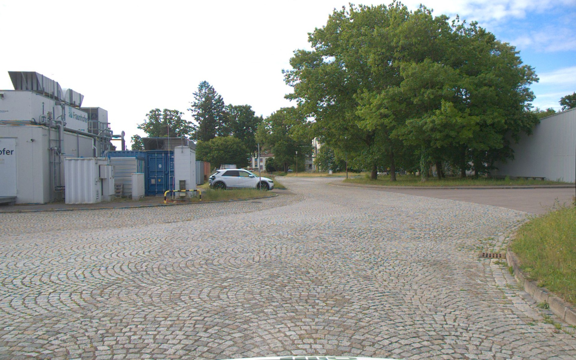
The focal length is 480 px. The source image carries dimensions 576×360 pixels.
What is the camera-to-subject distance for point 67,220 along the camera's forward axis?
680 inches

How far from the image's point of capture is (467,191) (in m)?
29.7

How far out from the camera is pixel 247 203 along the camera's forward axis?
25.1 m

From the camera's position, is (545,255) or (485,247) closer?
(545,255)

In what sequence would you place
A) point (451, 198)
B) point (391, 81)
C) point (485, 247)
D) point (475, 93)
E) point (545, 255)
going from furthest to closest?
point (391, 81) → point (475, 93) → point (451, 198) → point (485, 247) → point (545, 255)

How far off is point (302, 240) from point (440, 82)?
27.1 meters

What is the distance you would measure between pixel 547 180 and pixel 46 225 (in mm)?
33647

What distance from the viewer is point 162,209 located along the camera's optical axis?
21893mm

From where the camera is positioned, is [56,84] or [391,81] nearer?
[56,84]

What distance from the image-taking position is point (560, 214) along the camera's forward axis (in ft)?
28.9

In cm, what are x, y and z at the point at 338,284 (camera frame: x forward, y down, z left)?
(673, 143, -63)

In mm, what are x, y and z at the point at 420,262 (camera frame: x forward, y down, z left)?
(8532, 1440, -2243)

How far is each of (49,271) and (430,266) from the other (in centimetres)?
612

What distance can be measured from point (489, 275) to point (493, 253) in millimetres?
2384

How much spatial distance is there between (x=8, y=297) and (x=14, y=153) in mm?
18814

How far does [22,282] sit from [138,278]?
5.00ft

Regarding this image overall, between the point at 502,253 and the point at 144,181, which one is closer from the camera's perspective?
the point at 502,253

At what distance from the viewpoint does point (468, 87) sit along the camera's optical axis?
35510 mm

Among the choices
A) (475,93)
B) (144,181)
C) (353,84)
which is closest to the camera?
(144,181)

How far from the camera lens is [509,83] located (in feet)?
125

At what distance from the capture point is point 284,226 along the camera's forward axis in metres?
13.3

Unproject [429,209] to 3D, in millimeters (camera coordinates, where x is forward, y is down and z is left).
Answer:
(17972, 1152, -5083)

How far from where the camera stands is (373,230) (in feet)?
42.1
